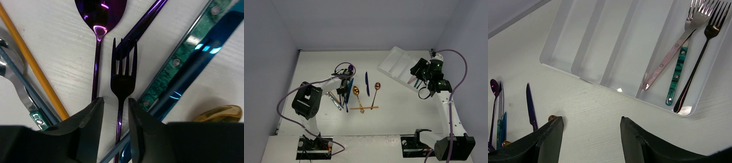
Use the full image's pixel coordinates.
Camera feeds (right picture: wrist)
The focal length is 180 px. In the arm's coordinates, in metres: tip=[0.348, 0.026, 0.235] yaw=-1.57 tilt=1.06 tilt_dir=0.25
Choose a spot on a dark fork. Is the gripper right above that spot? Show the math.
Dark fork: pixel (700, 58)
Where the gripper would land: (639, 122)
Error right in the image ≈ 0.118 m
Error up in the image ≈ 0.116 m
Image right, in the arm's axes = (cos(yaw), sin(yaw)) = (cos(-1.57), sin(-1.57)) = (0.001, -1.000)
Image up, in the arm's axes = (-sin(yaw), cos(yaw)) = (1.000, 0.001)
Move = error right · image right + error up · image up = 0.118 · (0.001, -1.000) + 0.116 · (1.000, 0.001) = (0.116, -0.118) m
Target = tip + move = (0.348, 0.026) + (0.116, -0.118) = (0.464, -0.092) m
Length of the move = √(0.116² + (-0.118)²) = 0.165 m
Lined up (within 0.02 m)? 0.165 ≥ 0.02, so no
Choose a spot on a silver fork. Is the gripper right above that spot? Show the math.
Silver fork: pixel (659, 69)
Where the gripper would land: (639, 122)
Error right in the image ≈ 0.046 m
Error up in the image ≈ 0.103 m
Image right, in the arm's axes = (cos(yaw), sin(yaw)) = (cos(-1.57), sin(-1.57)) = (0.001, -1.000)
Image up, in the arm's axes = (-sin(yaw), cos(yaw)) = (1.000, 0.001)
Move = error right · image right + error up · image up = 0.046 · (0.001, -1.000) + 0.103 · (1.000, 0.001) = (0.103, -0.046) m
Target = tip + move = (0.348, 0.026) + (0.103, -0.046) = (0.451, -0.020) m
Length of the move = √(0.103² + (-0.046)²) = 0.113 m
Lined up (within 0.02 m)? 0.113 ≥ 0.02, so no
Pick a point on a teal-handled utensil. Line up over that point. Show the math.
Teal-handled utensil: pixel (675, 76)
Where the gripper would land: (639, 122)
Error right in the image ≈ 0.074 m
Error up in the image ≈ 0.086 m
Image right, in the arm's axes = (cos(yaw), sin(yaw)) = (cos(-1.57), sin(-1.57)) = (0.001, -1.000)
Image up, in the arm's axes = (-sin(yaw), cos(yaw)) = (1.000, 0.001)
Move = error right · image right + error up · image up = 0.074 · (0.001, -1.000) + 0.086 · (1.000, 0.001) = (0.086, -0.074) m
Target = tip + move = (0.348, 0.026) + (0.086, -0.074) = (0.434, -0.048) m
Length of the move = √(0.086² + (-0.074)²) = 0.113 m
Lined up before the move (within 0.02 m)? 0.113 ≥ 0.02, so no
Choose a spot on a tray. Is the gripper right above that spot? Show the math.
Tray: pixel (583, 47)
Where the gripper would land: (639, 122)
Error right in the image ≈ -0.123 m
Error up in the image ≈ 0.182 m
Image right, in the arm's axes = (cos(yaw), sin(yaw)) = (cos(-1.57), sin(-1.57)) = (0.001, -1.000)
Image up, in the arm's axes = (-sin(yaw), cos(yaw)) = (1.000, 0.001)
Move = error right · image right + error up · image up = -0.123 · (0.001, -1.000) + 0.182 · (1.000, 0.001) = (0.182, 0.123) m
Target = tip + move = (0.348, 0.026) + (0.182, 0.123) = (0.530, 0.149) m
Length of the move = √(0.182² + 0.123²) = 0.220 m
Lined up (within 0.02 m)? 0.220 ≥ 0.02, so no
